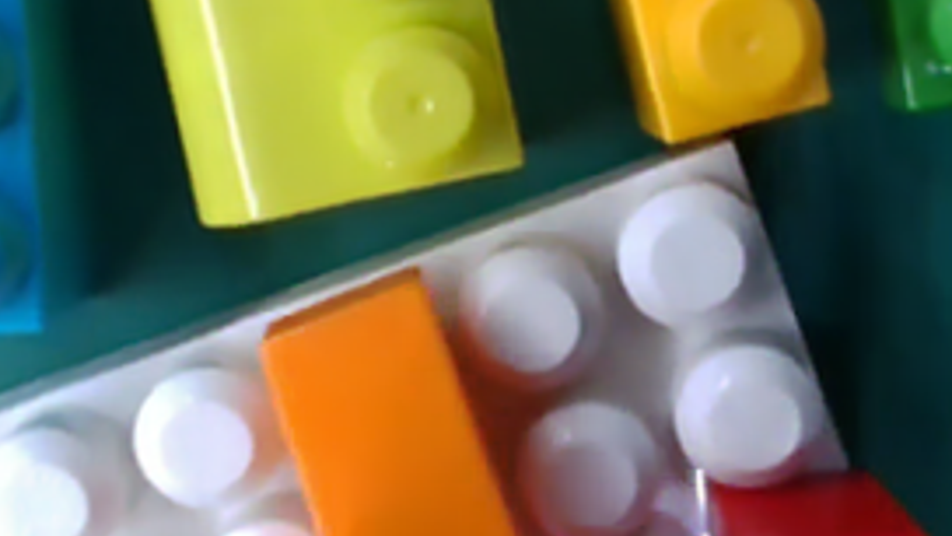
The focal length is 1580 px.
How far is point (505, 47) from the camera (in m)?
0.32
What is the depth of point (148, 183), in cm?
32.7
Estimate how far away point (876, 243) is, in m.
0.33
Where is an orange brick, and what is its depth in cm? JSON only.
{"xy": [369, 397], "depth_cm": 27.6}
